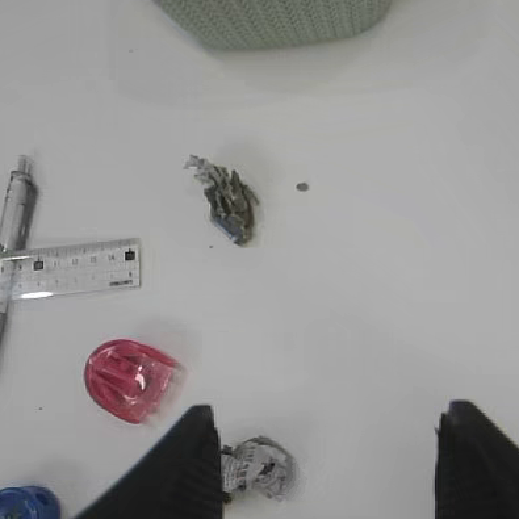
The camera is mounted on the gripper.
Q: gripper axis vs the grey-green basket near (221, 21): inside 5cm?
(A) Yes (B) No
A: (B)
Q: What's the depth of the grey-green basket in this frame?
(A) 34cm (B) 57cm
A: (A)
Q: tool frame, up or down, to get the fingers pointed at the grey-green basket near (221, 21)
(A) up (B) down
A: (A)
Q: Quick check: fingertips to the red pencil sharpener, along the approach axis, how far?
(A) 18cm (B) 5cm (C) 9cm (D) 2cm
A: (A)
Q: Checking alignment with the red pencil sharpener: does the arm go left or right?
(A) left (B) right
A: (A)
